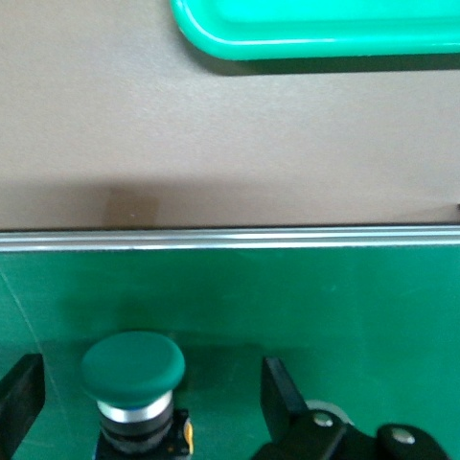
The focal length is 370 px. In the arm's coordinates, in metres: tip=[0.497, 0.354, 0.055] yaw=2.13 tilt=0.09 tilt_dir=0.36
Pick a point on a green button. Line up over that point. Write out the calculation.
Green button: at (132, 368)
Going straight down, the gripper lands at: (156, 366)
Offset right in the picture ≈ -0.007 m
Offset up in the picture ≈ 0.015 m
Picture right, in the arm's axes = (cos(yaw), sin(yaw)) = (cos(2.13), sin(2.13)) = (-0.531, 0.848)
Picture up, in the arm's axes = (-sin(yaw), cos(yaw)) = (-0.848, -0.531)
Move = offset right × picture right + offset up × picture up = -0.007 × (-0.531, 0.848) + 0.015 × (-0.848, -0.531) = (-0.009, -0.014) m
New position = tip + move = (0.497, 0.354) + (-0.009, -0.014) = (0.488, 0.340) m
Length of the move = √((-0.009)² + (-0.014)²) = 0.017 m
Lined up already (within 0.02 m)? 0.017 < 0.02, so yes
